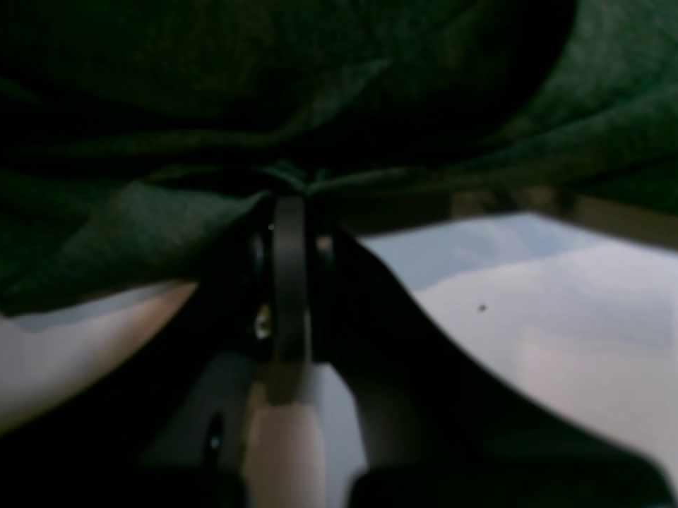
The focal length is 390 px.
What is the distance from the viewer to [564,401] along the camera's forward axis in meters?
0.11

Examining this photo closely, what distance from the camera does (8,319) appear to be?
11.3 cm

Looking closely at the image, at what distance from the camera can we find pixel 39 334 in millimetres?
112

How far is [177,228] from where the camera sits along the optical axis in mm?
100

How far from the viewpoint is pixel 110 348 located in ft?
0.36

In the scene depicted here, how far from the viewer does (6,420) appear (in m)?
0.11

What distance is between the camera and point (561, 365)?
11.1 cm
